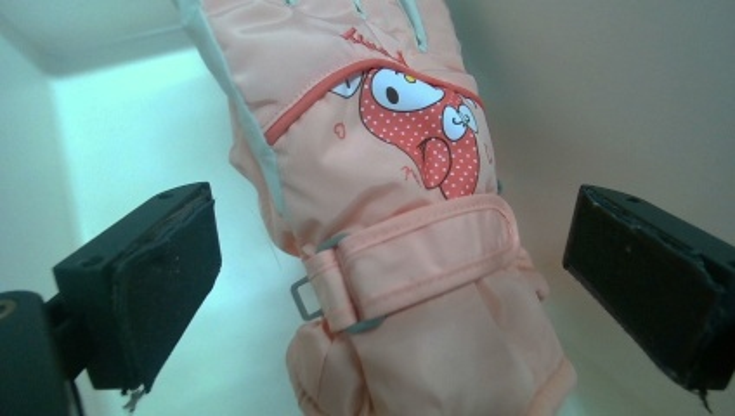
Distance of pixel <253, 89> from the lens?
3.9 in.
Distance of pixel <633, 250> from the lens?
2.9 in.
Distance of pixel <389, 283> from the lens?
3.6 in.
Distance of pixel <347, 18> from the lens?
4.5 in.
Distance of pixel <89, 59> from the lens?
7.9 in.
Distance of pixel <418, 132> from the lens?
4.3 in.
